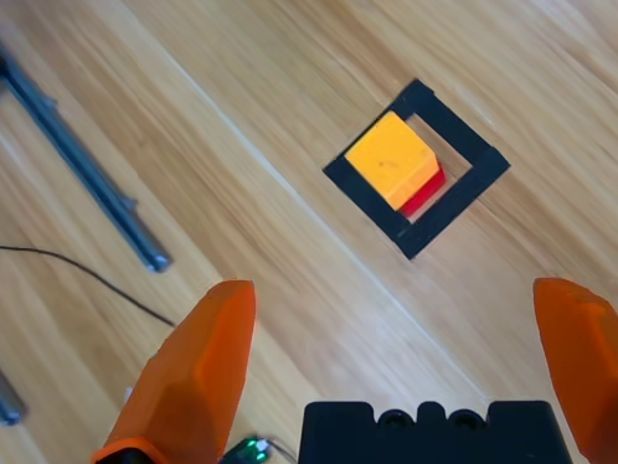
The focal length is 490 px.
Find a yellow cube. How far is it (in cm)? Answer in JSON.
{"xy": [391, 154], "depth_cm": 29.5}
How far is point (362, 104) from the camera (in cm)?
38.6
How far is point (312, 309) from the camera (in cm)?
37.7
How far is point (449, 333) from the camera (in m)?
0.354
